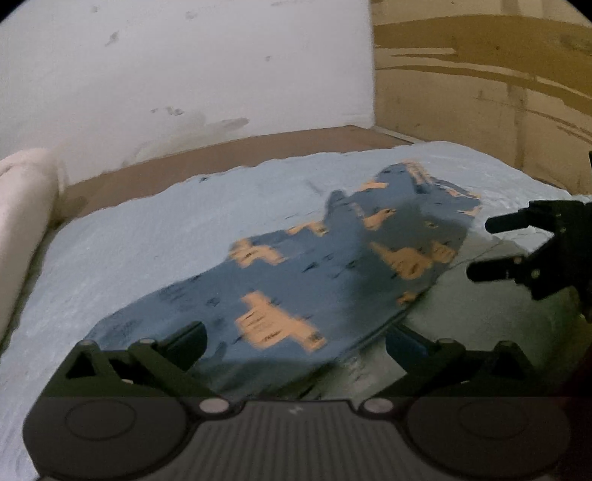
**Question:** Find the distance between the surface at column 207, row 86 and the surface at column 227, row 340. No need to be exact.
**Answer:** I'd say 129cm.

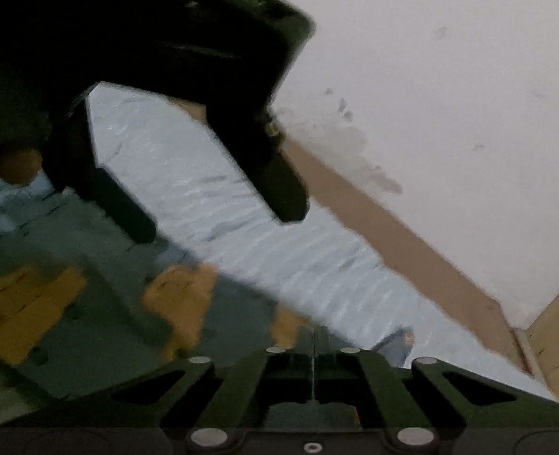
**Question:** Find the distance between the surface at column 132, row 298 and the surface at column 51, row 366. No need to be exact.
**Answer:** I'd say 7cm.

